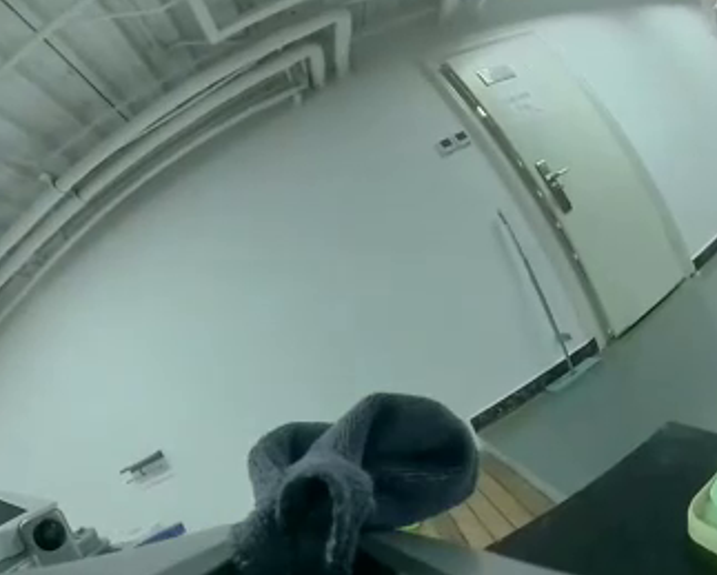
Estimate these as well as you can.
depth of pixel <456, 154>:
1.998 meters
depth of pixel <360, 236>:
1.886 meters
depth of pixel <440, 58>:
2.126 meters
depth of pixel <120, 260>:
1.820 meters
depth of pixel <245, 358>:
1.746 meters
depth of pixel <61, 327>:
1.727 meters
